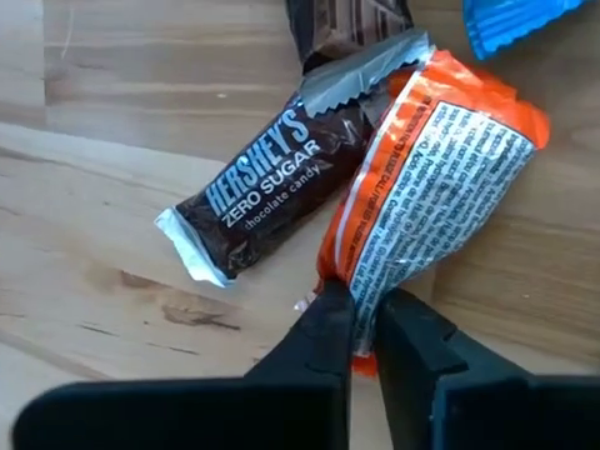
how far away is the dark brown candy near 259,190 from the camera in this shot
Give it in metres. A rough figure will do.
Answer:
about 0.10 metres
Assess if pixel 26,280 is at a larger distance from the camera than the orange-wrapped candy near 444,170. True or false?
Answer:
true
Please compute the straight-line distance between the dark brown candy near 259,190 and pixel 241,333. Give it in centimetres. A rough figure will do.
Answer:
about 4 centimetres
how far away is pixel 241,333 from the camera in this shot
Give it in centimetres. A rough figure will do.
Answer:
about 12 centimetres
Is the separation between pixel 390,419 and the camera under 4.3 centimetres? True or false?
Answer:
false
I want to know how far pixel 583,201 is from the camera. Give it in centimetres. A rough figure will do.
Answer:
about 8 centimetres
